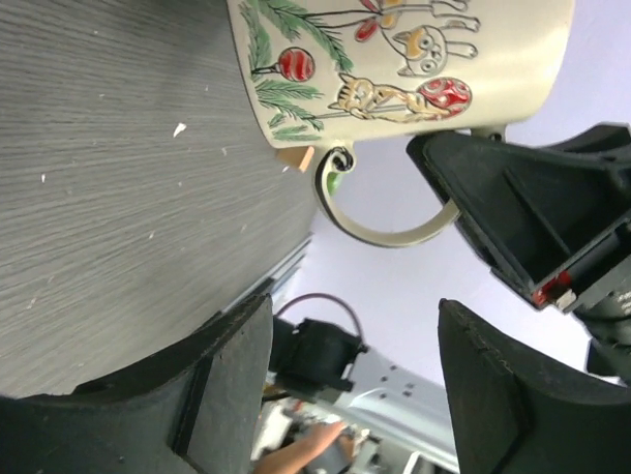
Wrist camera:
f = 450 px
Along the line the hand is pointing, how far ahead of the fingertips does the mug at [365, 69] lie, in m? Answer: Approx. 0.061m
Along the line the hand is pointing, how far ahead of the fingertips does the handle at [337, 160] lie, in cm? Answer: Approx. 7.3cm
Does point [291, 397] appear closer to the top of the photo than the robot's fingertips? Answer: No
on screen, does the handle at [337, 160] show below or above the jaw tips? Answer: Above
